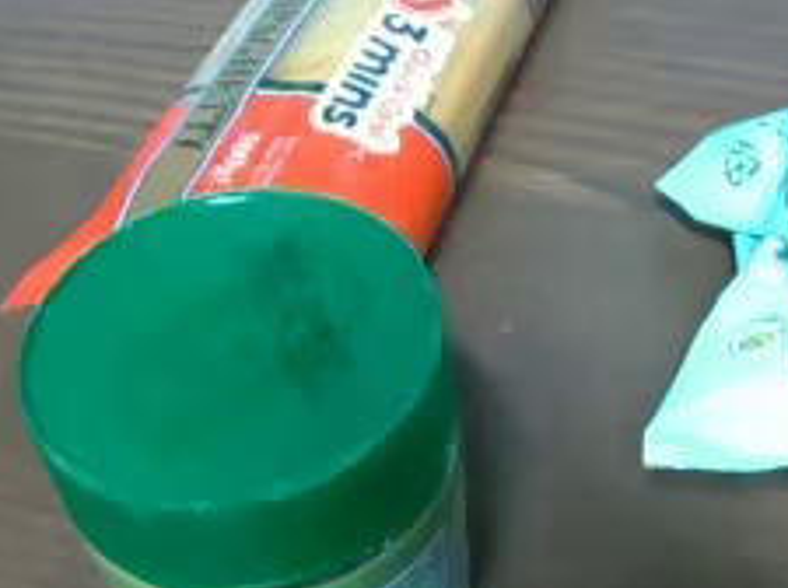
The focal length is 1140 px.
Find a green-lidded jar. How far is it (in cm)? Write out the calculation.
Location: (236, 355)
Edge pixels: (64, 499), (457, 433)
Apparent size = √((457 - 64)² + (499 - 433)²) = 399 px
True size ≈ 5.9 cm
Depth = focal length · true size / apparent size = 1140 · 5.9 / 399 = 16.9 cm
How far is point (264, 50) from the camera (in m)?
0.308
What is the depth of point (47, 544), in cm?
25.0
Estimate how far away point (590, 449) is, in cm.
25.7
